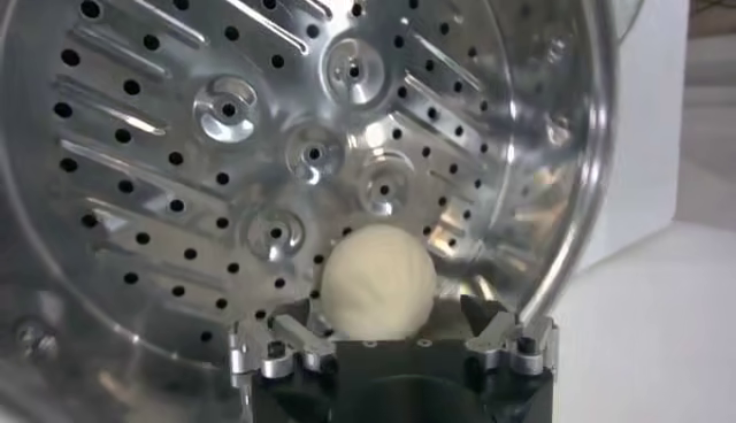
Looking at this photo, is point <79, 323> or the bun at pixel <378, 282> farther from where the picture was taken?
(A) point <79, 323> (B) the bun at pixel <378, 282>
(B)

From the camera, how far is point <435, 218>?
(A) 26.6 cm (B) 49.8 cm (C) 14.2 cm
(A)

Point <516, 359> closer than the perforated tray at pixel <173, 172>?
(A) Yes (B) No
(A)

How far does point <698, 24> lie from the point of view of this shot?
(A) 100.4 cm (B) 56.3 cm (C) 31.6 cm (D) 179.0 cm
(A)

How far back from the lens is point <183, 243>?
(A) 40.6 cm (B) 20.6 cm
(B)

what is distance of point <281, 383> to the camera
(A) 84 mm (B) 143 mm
(B)

